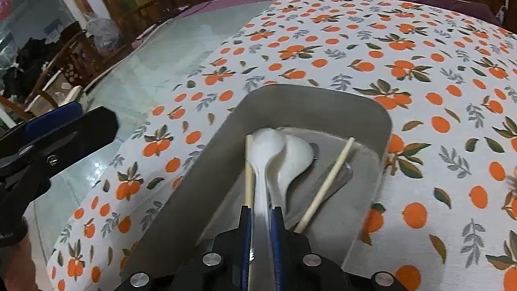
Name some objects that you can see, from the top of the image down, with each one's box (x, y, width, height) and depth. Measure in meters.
1. clear plastic bag: [86, 14, 36, 41], 1.342 m
2. wooden chopstick: [294, 137, 61, 96], 0.162 m

